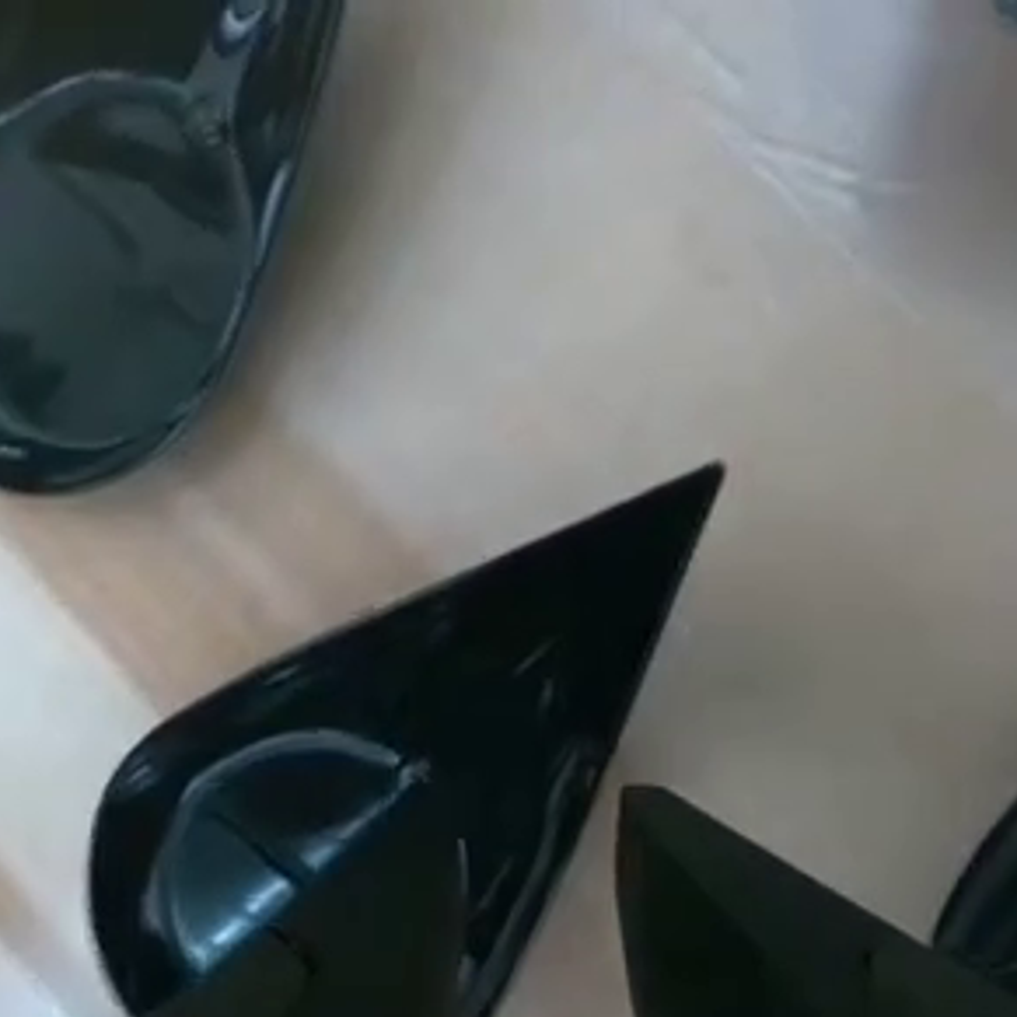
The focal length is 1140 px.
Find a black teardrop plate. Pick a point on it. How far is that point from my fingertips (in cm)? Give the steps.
Where the fingertips would meet: pixel (539, 831), depth ~ 10.9 cm
Black teardrop plate: pixel (449, 711), depth ~ 11.6 cm
Ahead = object depth - fingertip depth = 11.6 - 10.9 = 0.7 cm
Right of the fingertips ~ -0.9 cm
Down from the fingertips ~ -1.1 cm
Straight-line distance = sqrt(ahead**2 + right**2 + down**2) = sqrt(0.7**2 + (-0.9)**2 + (-1.1)**2) = 1.6 cm
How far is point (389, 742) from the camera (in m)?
0.118
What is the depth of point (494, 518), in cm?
12.5
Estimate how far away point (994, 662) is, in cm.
11.1
